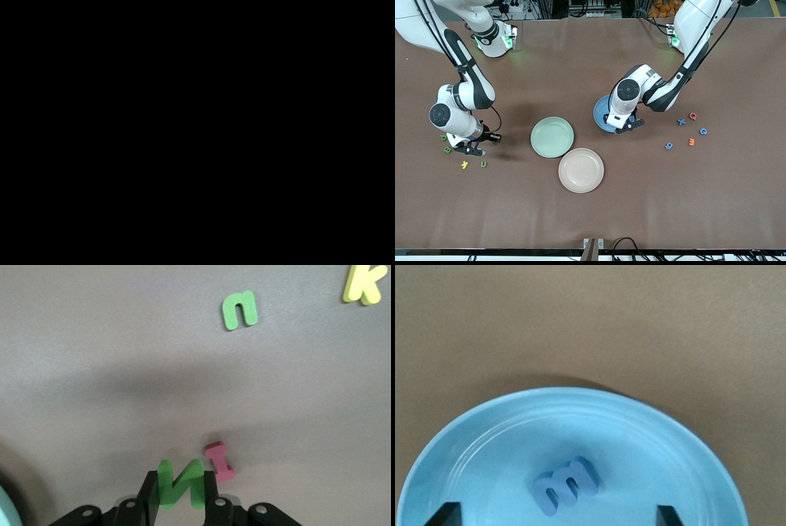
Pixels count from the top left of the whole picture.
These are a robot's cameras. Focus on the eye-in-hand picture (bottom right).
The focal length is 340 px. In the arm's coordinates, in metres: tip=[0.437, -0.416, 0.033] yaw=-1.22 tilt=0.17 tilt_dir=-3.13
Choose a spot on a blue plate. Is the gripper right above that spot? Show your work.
Blue plate: at (474, 442)
Where the gripper would land: (564, 494)
Error right in the image ≈ -0.049 m
Error up in the image ≈ 0.032 m
Image right, in the arm's axes = (cos(yaw), sin(yaw)) = (cos(-1.22), sin(-1.22)) = (0.344, -0.939)
Image up, in the arm's axes = (-sin(yaw), cos(yaw)) = (0.939, 0.344)
Move = error right * image right + error up * image up = -0.049 * (0.344, -0.939) + 0.032 * (0.939, 0.344) = (0.013, 0.057) m
Goal = tip + move = (0.437, -0.416) + (0.013, 0.057) = (0.450, -0.359) m
Length of the move = sqrt(0.013^2 + 0.057^2) = 0.058 m
Lined up (within 0.02 m)? 0.058 >= 0.02, so no
